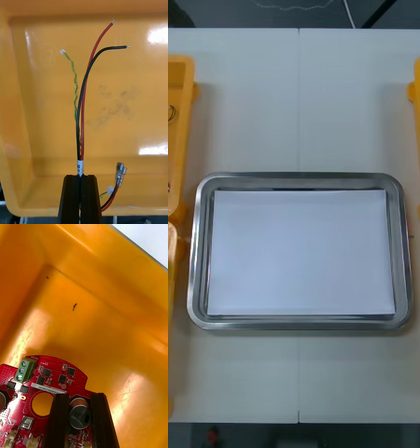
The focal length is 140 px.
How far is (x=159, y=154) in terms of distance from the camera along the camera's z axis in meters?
0.249

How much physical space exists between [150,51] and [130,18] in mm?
53

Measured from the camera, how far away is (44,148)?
0.806ft

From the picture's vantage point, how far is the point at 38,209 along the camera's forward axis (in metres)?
0.208

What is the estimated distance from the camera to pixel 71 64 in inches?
7.98

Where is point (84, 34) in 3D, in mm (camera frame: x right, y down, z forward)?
(5, -108, 191)

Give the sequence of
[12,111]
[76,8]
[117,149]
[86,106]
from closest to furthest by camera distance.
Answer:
1. [76,8]
2. [12,111]
3. [86,106]
4. [117,149]

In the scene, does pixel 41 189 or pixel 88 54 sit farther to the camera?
pixel 41 189

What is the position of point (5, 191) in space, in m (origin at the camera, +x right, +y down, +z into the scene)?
(-0.108, 0.114, 0.196)

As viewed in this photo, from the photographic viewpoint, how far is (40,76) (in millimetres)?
208

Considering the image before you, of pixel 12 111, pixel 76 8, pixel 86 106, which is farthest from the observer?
pixel 86 106

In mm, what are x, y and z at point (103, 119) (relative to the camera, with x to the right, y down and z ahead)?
(36, 12, 228)

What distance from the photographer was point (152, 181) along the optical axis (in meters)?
0.248

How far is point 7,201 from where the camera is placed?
202 mm

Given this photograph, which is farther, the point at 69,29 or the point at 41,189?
the point at 41,189

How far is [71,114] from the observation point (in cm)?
22.6

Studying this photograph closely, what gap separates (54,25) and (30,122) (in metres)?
0.151

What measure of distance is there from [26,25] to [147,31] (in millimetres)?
167

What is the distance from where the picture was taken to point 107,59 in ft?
0.657

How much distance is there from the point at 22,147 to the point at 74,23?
20.1 centimetres

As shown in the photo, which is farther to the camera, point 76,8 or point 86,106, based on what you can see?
point 86,106

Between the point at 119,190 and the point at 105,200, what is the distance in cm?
3.1

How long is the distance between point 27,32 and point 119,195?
28.6 centimetres
